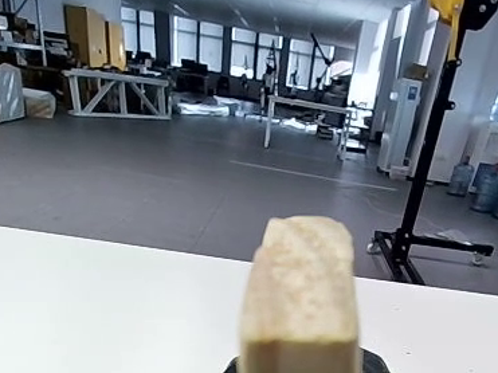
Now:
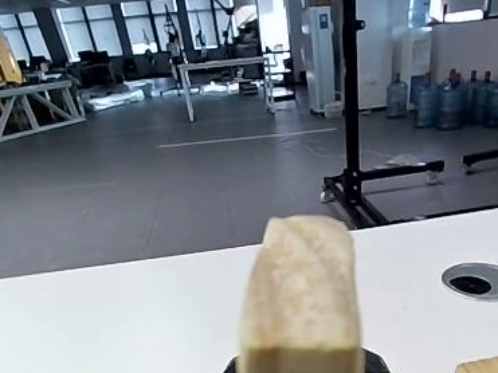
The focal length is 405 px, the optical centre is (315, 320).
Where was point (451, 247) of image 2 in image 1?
out of view
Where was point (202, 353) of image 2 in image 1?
hidden
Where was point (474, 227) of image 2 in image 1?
out of view
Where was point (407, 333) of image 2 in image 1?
out of view
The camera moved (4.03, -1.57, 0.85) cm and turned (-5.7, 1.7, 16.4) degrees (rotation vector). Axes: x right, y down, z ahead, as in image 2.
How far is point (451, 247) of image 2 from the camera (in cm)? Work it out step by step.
Same point in image 1: out of view, so can't triangulate
Depth by eye ≈ 34.5 cm
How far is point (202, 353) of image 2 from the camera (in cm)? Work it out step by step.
Same point in image 1: hidden, so can't triangulate
Depth by eye ≈ 24.4 cm
